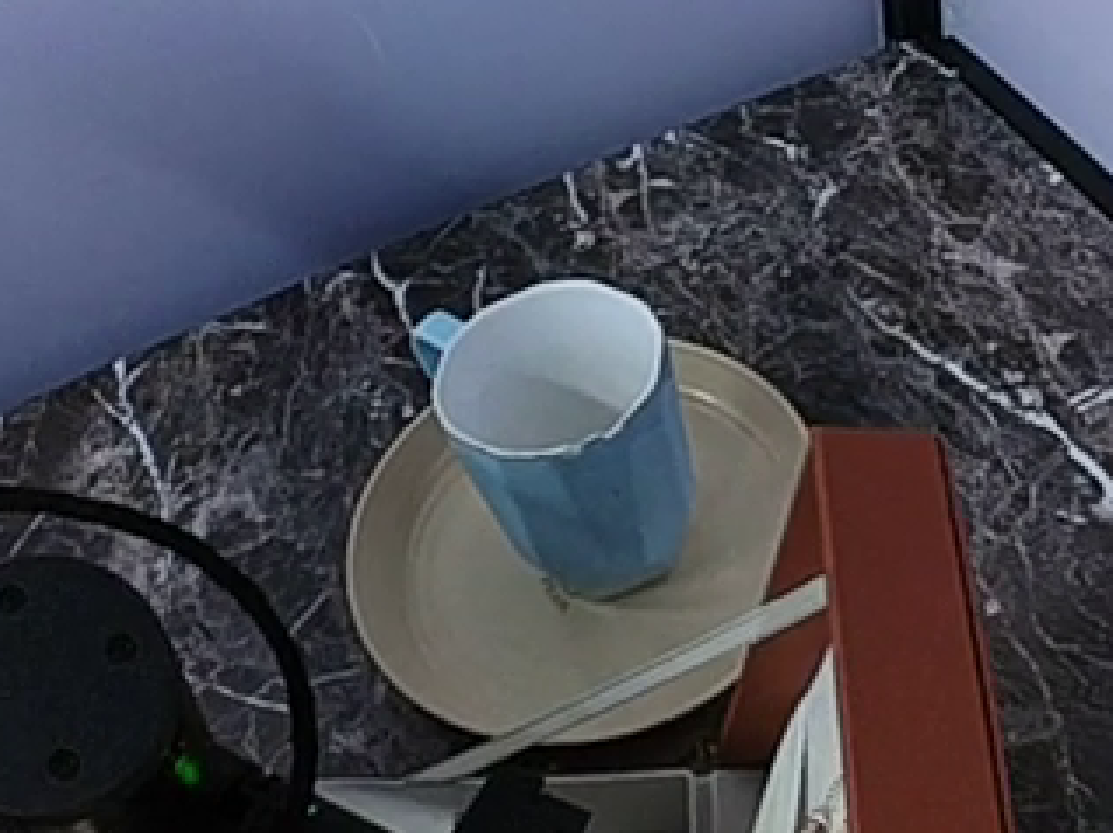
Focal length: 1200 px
How broad is the blue mug?
[1] 1 centimeter
[2] 4 centimeters
[3] 8 centimeters
[4] 2 centimeters
=> 3
what is distance of the blue mug to the camera
[1] 21 centimeters
[2] 101 centimeters
[3] 47 centimeters
=> 3
Find the distance between the beige plate and the camera.
[1] 90 centimeters
[2] 25 centimeters
[3] 47 centimeters
=> 3
The blue mug — how long is it?
[1] 55 centimeters
[2] 12 centimeters
[3] 118 centimeters
[4] 26 centimeters
=> 2
How distant is the blue mug seen at [558, 383] from the beige plate seen at [463, 628]?
[1] 22 centimeters
[2] 11 centimeters
=> 2
